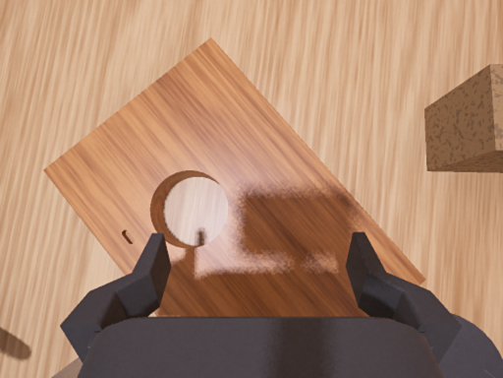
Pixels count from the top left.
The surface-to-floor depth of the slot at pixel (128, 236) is 0.6 cm.
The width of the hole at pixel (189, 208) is 5.1 cm.
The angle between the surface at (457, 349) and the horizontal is 0 degrees.
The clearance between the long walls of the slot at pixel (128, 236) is 0.4 cm.
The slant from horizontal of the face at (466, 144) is 90 degrees.
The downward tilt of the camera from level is 83 degrees.
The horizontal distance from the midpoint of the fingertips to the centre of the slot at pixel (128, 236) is 8.4 cm.
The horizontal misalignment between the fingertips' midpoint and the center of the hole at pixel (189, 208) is 5.0 cm.
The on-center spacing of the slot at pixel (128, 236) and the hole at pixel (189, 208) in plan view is 4.3 cm.
